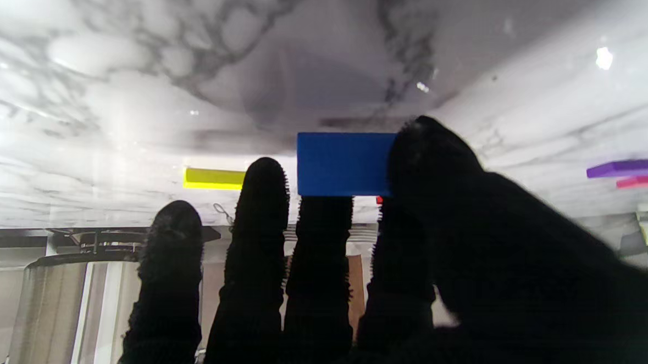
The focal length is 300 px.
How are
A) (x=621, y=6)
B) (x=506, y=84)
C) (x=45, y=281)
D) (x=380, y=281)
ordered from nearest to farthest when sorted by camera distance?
1. (x=621, y=6)
2. (x=506, y=84)
3. (x=380, y=281)
4. (x=45, y=281)

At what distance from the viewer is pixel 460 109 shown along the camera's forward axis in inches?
4.08

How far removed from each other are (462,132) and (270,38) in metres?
0.095

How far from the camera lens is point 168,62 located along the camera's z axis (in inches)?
2.56

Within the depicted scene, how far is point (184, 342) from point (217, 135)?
0.073 m

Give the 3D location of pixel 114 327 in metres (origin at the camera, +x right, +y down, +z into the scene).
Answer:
(-0.338, 0.235, 0.458)

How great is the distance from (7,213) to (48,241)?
0.260m

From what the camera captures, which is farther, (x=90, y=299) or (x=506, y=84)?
(x=90, y=299)

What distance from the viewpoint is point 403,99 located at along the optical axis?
93mm

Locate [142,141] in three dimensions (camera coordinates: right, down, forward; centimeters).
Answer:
(-6.9, -1.6, 11.0)

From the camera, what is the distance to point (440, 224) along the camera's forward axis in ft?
0.220

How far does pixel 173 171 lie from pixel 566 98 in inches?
6.69

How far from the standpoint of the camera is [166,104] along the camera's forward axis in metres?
0.084

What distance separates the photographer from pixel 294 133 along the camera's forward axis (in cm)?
11.5

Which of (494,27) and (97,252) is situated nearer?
(494,27)

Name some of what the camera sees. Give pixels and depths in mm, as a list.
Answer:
- dark blue domino (342, 164): 107 mm

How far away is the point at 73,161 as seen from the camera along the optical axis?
128mm

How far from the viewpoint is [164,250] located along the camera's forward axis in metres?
0.105
